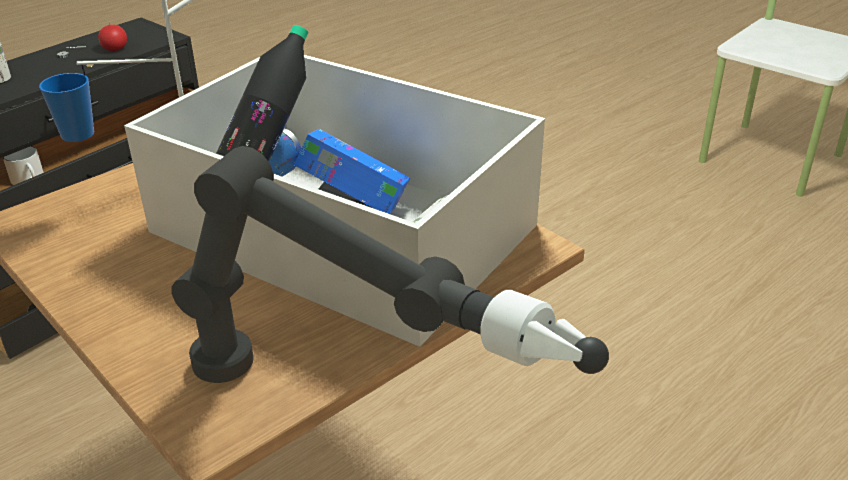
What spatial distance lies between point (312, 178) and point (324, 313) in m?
0.430

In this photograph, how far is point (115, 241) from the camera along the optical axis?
5.244 ft

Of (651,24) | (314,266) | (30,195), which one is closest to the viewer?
(314,266)

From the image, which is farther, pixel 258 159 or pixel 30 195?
pixel 30 195

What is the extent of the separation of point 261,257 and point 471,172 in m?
0.430

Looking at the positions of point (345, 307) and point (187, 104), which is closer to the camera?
point (345, 307)

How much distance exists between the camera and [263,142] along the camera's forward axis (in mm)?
1487

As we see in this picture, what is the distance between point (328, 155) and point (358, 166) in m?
0.059

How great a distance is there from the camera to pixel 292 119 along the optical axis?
1.838m

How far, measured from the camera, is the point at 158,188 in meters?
1.535

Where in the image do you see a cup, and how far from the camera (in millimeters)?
(69, 105), 1527 millimeters

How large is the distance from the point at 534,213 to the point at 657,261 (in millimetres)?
1368

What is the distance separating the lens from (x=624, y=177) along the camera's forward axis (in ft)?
10.768

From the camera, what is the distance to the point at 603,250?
2896mm

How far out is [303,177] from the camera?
177.4 centimetres

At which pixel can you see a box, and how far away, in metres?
(351, 171), 1.600 metres

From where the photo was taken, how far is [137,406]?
1.254 metres

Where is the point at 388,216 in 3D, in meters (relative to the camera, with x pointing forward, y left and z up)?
(1.254, 0.051, 0.034)

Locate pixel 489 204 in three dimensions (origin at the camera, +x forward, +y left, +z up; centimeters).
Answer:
(141.3, -10.6, 5.7)
